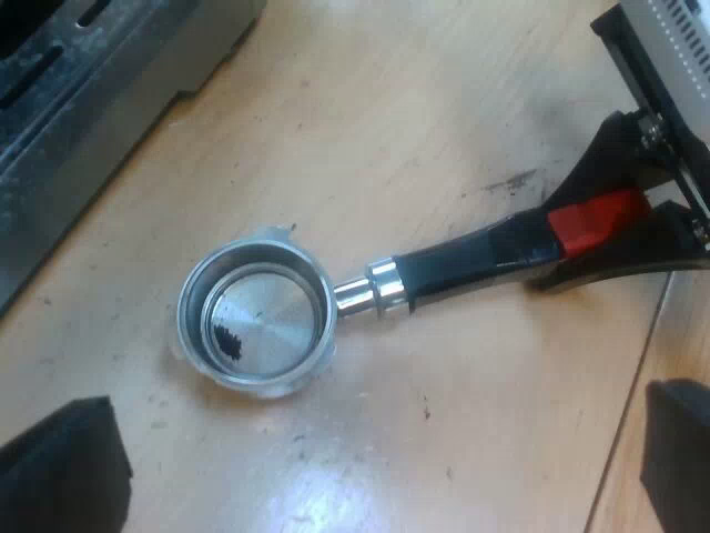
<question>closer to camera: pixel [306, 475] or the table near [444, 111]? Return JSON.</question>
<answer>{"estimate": "pixel [306, 475]"}</answer>
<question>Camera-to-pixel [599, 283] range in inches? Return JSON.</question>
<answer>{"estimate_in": 13.2}</answer>
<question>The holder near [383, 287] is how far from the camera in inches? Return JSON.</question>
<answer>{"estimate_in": 11.1}</answer>
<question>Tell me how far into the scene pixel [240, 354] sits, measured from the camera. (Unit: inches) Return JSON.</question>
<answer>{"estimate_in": 11.3}</answer>
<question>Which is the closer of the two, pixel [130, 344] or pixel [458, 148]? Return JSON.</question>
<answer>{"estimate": "pixel [130, 344]"}</answer>
